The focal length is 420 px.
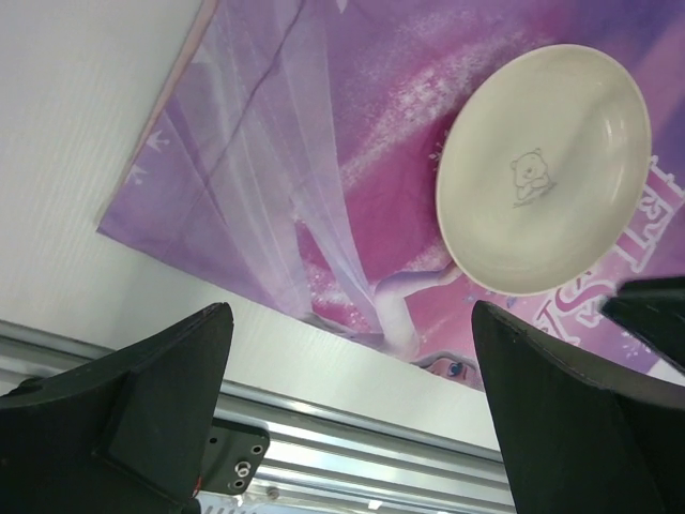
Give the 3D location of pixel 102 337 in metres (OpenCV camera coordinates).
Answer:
(-0.185, 0.060, 0.311)

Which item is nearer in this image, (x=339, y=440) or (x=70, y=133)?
(x=70, y=133)

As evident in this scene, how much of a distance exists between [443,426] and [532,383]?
0.379 m

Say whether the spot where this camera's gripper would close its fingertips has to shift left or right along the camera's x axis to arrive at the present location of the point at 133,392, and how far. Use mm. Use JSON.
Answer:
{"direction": "left", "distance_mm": 44}

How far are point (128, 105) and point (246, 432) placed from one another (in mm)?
278

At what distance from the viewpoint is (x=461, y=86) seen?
316 mm

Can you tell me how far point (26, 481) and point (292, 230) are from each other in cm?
26.6

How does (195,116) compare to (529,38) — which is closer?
(195,116)

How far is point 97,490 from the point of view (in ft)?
0.242

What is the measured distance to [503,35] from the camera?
310 millimetres

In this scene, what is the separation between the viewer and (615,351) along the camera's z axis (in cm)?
46.8

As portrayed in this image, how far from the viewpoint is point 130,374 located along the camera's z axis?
0.274 ft

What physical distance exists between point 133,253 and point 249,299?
9.0cm

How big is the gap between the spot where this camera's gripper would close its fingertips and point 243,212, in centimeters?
18.1

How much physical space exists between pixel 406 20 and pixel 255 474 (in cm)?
40.5

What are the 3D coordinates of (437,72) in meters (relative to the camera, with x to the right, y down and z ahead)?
(0.066, -0.137, 0.307)

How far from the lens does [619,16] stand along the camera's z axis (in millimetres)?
329

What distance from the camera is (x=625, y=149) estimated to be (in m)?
0.364

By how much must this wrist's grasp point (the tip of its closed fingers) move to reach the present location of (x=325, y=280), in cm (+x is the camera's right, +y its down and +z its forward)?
(-1.9, -0.1, 19.2)

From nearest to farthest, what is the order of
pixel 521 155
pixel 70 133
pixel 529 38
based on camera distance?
1. pixel 70 133
2. pixel 529 38
3. pixel 521 155

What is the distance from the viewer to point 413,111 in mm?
313

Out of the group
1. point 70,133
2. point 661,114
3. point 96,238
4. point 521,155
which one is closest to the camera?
point 70,133

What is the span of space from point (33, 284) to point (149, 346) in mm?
252

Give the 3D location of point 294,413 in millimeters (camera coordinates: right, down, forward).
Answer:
(-49, 145, 387)

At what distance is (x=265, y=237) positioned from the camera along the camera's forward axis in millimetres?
316

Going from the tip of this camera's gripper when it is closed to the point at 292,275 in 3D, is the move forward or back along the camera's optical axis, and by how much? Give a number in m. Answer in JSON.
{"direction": "forward", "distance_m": 0.183}

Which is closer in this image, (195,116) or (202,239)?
(195,116)
